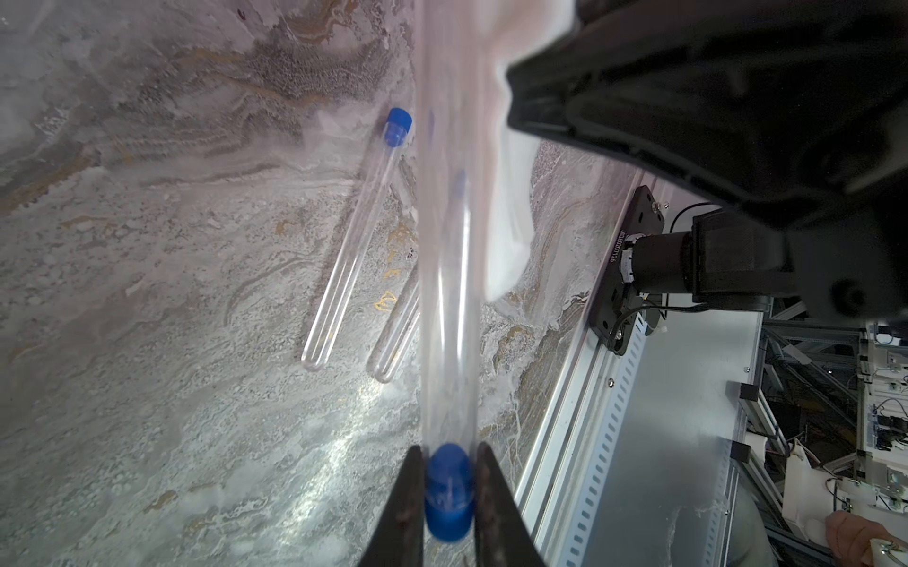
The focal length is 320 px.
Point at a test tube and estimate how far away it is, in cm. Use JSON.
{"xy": [383, 156], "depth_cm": 21.3}
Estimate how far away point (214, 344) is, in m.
0.160
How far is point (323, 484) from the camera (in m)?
0.187
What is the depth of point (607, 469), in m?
0.357
